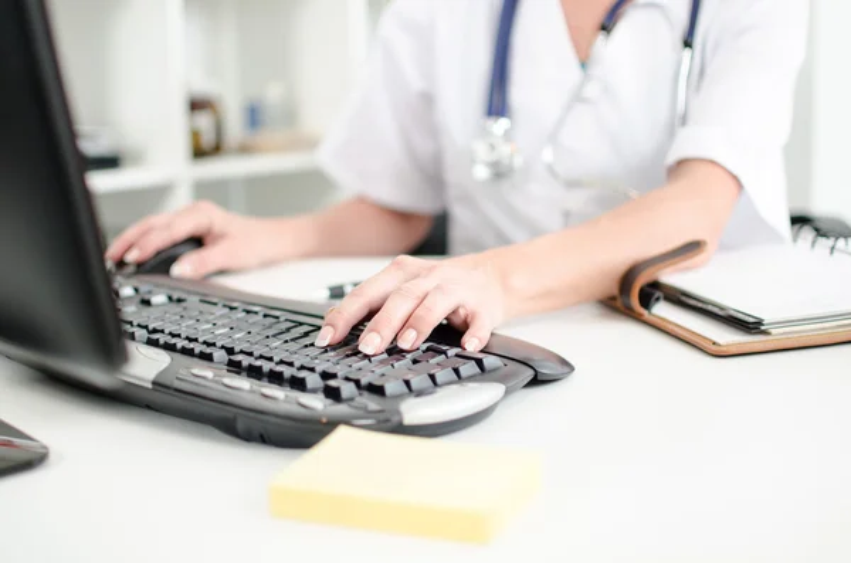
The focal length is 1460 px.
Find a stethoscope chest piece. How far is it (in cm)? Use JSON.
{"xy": [495, 151], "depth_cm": 110.5}
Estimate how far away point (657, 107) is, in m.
1.096
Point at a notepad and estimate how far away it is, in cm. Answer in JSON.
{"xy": [406, 485], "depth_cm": 56.8}
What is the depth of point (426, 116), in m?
1.214
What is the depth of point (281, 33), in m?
1.908
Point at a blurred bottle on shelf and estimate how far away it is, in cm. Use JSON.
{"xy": [204, 121], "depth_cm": 168.6}
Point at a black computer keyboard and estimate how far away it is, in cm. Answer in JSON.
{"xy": [314, 375], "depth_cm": 64.1}
